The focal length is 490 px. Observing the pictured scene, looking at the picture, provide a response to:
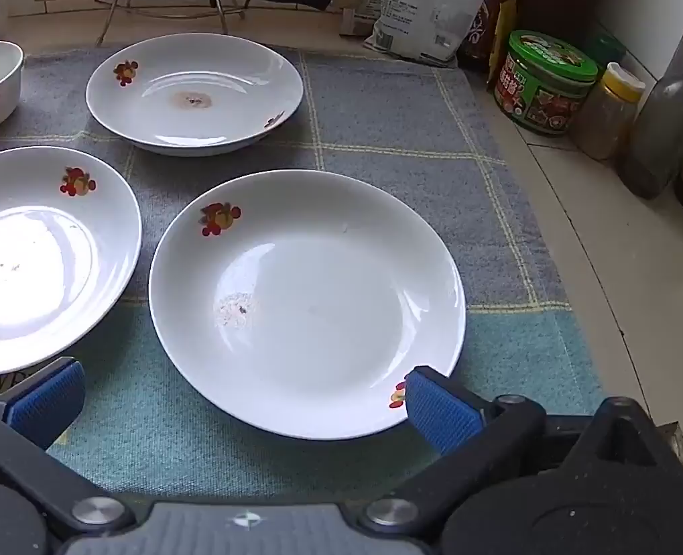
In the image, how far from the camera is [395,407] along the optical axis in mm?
255

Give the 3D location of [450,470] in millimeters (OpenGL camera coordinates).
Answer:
(17, -29, -70)

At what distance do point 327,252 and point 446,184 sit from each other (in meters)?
0.14

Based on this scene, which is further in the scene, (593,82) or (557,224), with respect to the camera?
(593,82)

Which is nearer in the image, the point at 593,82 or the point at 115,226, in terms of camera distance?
the point at 115,226

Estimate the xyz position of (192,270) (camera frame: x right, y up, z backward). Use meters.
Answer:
(-0.088, 0.004, -0.288)

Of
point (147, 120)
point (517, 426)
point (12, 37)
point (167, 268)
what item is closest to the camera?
point (517, 426)

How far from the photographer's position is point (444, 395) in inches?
4.57

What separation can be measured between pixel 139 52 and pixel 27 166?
174 millimetres

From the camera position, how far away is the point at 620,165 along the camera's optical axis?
484 mm

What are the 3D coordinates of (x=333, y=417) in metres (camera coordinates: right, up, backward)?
(-0.003, -0.072, -0.253)

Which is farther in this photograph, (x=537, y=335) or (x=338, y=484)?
(x=537, y=335)

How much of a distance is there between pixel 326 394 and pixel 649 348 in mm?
274

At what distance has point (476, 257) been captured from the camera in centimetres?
36.4

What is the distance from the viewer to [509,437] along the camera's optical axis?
0.262 feet

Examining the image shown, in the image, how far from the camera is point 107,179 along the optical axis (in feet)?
0.99

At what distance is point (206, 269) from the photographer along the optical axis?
0.30m

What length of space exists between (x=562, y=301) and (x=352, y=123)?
0.23m

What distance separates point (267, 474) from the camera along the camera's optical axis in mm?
243

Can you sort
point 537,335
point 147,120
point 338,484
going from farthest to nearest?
point 147,120, point 537,335, point 338,484

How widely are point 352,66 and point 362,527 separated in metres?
0.51

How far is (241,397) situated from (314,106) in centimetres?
29.1

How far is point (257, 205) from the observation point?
0.32 metres
